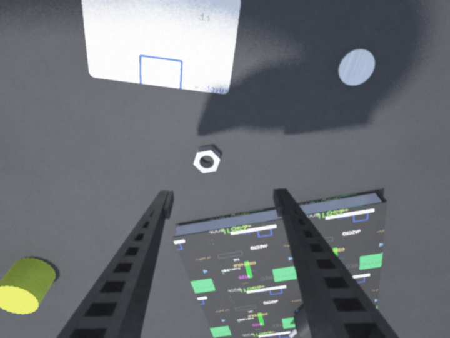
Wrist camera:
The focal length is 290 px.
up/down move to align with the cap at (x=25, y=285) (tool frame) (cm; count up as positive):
-11.7
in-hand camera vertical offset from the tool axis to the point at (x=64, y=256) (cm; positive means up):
-11.1
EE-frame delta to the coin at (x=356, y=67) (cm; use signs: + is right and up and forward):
(8.1, 5.2, 5.8)
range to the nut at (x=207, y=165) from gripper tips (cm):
6.2
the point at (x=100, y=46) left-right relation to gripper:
left
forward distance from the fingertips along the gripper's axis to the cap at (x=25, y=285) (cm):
4.1
